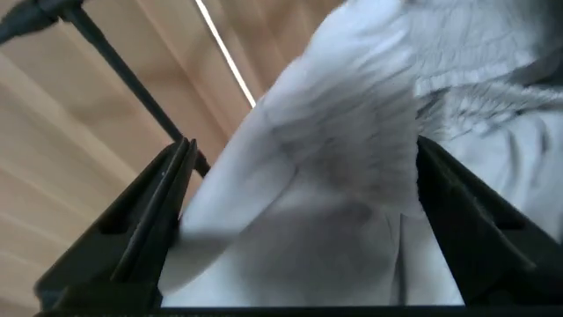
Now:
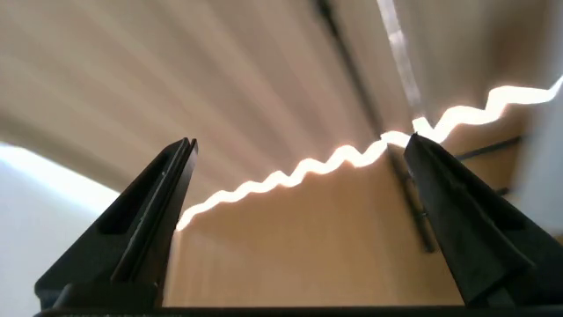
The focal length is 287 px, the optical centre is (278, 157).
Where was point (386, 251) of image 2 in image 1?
out of view
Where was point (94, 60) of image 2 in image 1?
out of view
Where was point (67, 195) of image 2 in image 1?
out of view
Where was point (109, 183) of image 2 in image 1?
out of view
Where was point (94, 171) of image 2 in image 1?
out of view
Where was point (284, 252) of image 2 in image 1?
out of view
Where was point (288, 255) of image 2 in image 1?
out of view
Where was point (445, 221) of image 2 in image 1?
on the gripper
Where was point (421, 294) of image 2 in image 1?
out of view
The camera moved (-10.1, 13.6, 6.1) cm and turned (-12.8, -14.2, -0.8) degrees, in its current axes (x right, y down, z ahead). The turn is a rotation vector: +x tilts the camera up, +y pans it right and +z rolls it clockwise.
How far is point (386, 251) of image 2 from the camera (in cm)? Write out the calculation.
Match in image 1: out of view, so can't triangulate
Depth by eye ≈ 96.7 cm
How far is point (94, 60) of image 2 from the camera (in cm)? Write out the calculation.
Match in image 1: out of view, so can't triangulate
Depth by eye ≈ 77.6 cm
